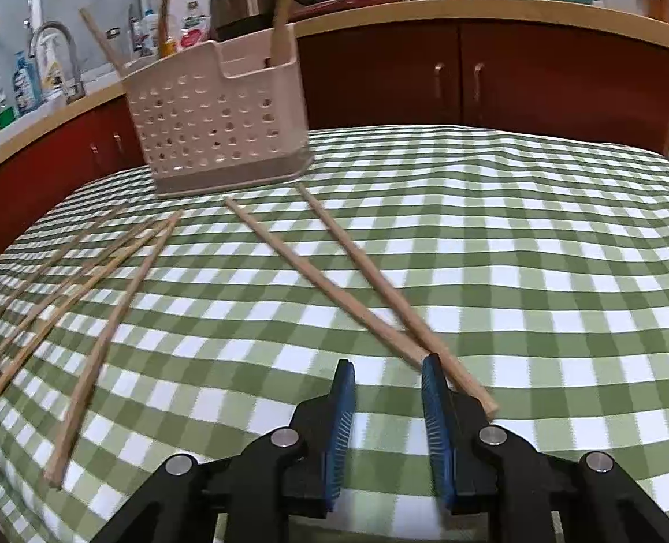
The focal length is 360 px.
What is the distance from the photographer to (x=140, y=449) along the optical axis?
4.68 inches

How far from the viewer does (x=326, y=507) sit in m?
0.06

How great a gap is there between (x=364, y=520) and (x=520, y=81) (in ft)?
1.97

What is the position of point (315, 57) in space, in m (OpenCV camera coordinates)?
(-0.056, -0.460, 0.669)

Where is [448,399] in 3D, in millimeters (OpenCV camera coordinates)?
(32, 36, 92)

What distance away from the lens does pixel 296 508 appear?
0.210 ft

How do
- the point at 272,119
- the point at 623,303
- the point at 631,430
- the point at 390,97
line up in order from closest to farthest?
the point at 631,430 < the point at 623,303 < the point at 272,119 < the point at 390,97

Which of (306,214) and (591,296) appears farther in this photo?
(306,214)

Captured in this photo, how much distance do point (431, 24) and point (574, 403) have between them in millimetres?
616

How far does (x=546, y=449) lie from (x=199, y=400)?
0.13 m

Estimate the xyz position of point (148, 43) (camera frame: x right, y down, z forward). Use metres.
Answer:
(-0.748, -0.860, 1.011)

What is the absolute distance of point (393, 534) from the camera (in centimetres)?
8.1

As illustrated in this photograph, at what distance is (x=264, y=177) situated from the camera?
0.32 meters

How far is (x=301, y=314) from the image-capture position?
167 millimetres

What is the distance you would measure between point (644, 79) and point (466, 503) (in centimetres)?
58.9

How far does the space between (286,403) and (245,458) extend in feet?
0.18

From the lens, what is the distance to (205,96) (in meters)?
0.28

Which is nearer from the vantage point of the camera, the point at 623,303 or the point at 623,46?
the point at 623,303

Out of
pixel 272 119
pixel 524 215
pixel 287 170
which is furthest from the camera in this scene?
pixel 287 170

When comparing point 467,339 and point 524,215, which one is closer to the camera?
point 467,339

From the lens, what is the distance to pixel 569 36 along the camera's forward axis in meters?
0.35

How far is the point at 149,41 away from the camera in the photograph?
1.01 meters

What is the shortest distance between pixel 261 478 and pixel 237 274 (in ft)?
0.50
